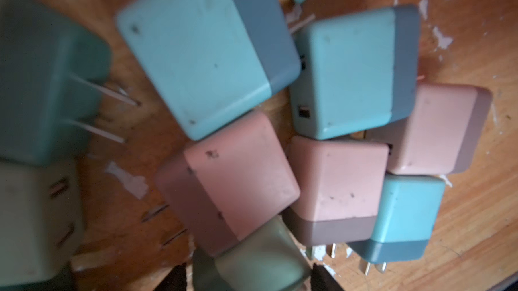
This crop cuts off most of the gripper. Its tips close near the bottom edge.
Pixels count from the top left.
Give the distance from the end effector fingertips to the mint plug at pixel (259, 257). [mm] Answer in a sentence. The straight-line distance between the gripper tips and the mint plug at pixel (259, 257) is 22 mm.
